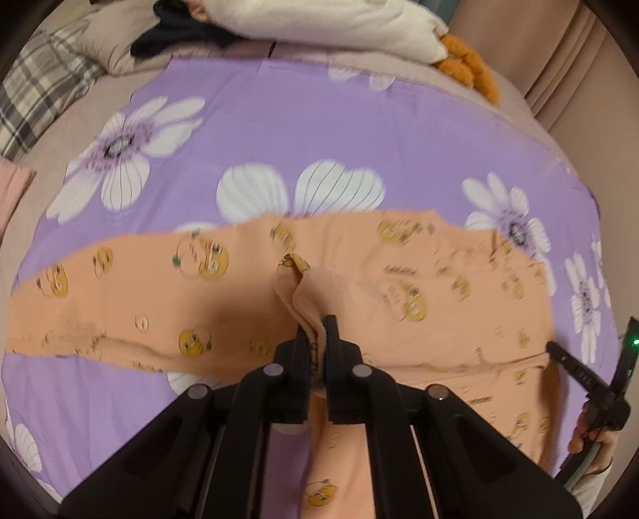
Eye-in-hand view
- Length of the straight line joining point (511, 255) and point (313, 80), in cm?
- Looks like 41.6 centimeters.
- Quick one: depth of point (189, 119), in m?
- Somewhere near 0.257 meters.
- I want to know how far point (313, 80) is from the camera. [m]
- The depth is 0.342 meters.
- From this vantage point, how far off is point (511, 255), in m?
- Somewhere near 0.255 meters.
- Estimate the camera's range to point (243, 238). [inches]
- Close to 7.5 inches.
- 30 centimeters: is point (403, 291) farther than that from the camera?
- no
